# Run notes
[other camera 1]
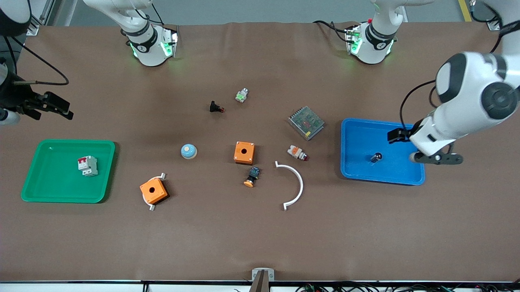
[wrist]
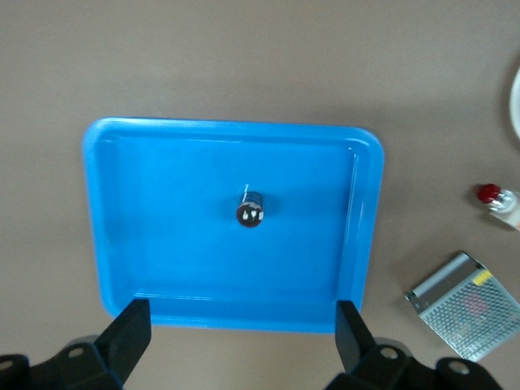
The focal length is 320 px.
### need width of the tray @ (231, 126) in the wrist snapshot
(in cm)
Close to 33.7 cm.

